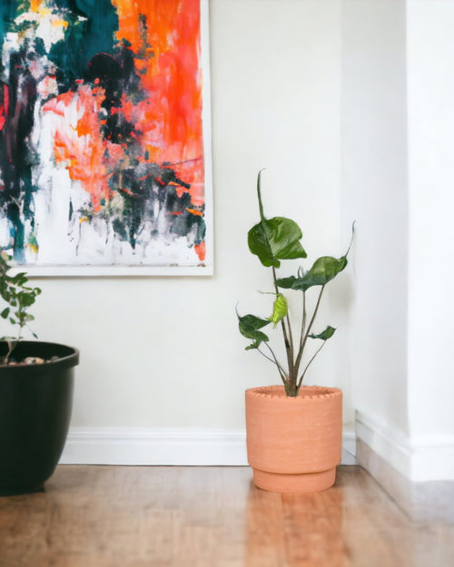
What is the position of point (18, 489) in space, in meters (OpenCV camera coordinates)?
(-0.57, 0.57, 1.79)

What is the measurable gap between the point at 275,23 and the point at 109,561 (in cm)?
169

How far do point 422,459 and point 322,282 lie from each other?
0.55 metres

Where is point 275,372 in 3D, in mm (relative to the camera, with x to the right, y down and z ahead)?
(161, 295, 2158)

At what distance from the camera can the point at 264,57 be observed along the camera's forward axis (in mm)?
2152

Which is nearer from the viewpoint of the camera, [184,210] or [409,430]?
[409,430]

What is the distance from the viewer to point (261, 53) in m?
2.15

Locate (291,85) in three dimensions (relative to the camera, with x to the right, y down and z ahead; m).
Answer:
(0.21, -0.65, 2.15)

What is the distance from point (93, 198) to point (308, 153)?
0.73m

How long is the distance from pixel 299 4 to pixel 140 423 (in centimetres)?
148

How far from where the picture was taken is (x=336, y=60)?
2.15m

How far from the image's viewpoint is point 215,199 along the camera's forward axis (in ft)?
7.11

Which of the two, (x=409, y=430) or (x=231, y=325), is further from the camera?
(x=231, y=325)

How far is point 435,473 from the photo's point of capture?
5.30ft

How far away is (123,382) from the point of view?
2174 millimetres

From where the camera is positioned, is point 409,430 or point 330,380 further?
point 330,380

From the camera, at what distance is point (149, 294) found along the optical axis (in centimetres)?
217

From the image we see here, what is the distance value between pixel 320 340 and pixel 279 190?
0.51m

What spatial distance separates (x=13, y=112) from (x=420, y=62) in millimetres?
1290

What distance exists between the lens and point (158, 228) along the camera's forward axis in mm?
2137

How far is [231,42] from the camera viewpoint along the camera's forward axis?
2154 mm
